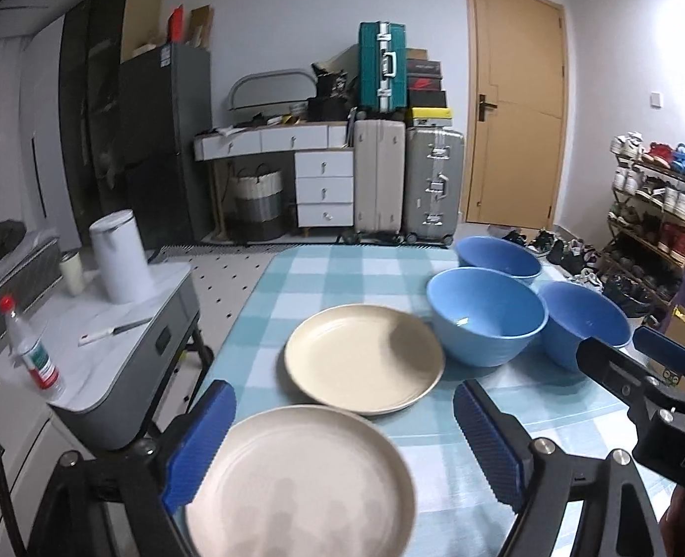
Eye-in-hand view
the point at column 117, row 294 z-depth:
0.65 meters
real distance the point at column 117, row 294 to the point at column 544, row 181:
2.85 meters
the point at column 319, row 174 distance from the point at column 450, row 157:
0.78 meters
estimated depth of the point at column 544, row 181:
2.07 meters
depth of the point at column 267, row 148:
1.64 meters
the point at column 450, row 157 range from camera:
1.61 meters
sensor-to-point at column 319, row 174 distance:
1.72 meters
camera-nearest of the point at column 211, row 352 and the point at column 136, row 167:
the point at column 211, row 352
